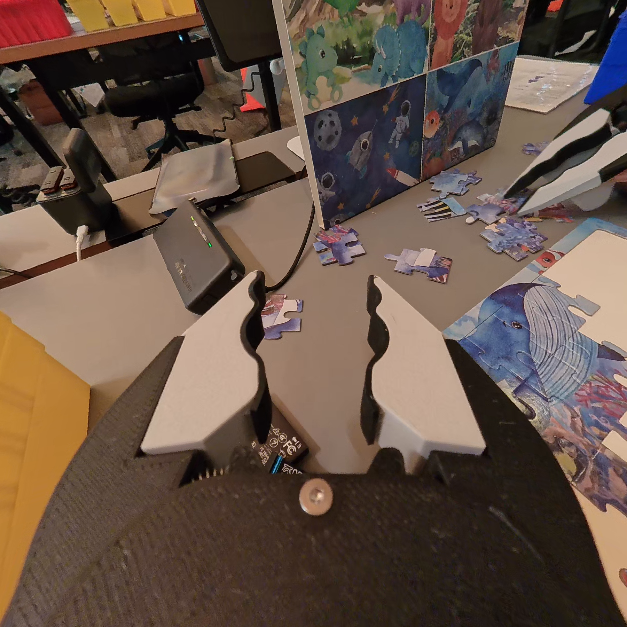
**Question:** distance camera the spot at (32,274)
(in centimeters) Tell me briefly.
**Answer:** The camera is 32.0 cm from the spot at (32,274).

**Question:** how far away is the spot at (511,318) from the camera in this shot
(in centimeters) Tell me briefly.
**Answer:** 22.1 cm.

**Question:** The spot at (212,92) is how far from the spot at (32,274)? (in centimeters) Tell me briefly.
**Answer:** Roughly 372.6 cm in a straight line.

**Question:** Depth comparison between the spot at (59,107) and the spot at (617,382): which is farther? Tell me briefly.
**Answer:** The spot at (59,107) is deeper.

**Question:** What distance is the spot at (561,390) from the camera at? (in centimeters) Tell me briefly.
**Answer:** Estimated at 18.4 cm.

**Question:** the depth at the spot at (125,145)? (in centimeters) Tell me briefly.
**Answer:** 236.6 cm.

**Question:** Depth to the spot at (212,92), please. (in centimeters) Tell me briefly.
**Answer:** Looks like 305.8 cm.

